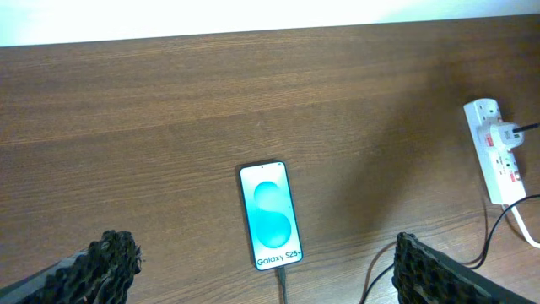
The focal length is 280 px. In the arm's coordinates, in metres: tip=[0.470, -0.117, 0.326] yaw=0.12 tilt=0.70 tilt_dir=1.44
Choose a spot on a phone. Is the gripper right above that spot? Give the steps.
Phone: pixel (274, 236)
Where the gripper would land: (222, 222)
Error right in the image ≈ 0.080 m
Error up in the image ≈ -0.020 m
Image right, in the arm's axes = (cos(yaw), sin(yaw)) = (cos(0.12), sin(0.12)) = (0.993, 0.120)
Image up, in the arm's axes = (-sin(yaw), cos(yaw)) = (-0.120, 0.993)
Move = error right × image right + error up × image up = 0.080 × (0.993, 0.120) + (-0.020) × (-0.120, 0.993) = (0.082, -0.010) m
New position = tip + move = (0.470, -0.117) + (0.082, -0.010) = (0.552, -0.127) m
Distance to move = √(0.082² + (-0.010)²) = 0.083 m
Lined up (within 0.02 m)? 0.083 ≥ 0.02, so no
